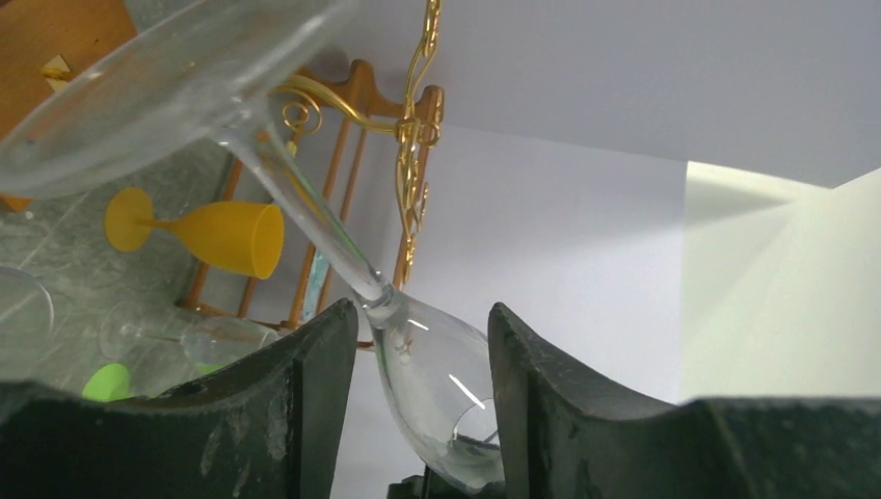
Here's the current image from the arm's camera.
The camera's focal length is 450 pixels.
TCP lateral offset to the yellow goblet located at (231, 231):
21cm left
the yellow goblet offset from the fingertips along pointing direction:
23cm
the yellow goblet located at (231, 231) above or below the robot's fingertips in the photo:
above
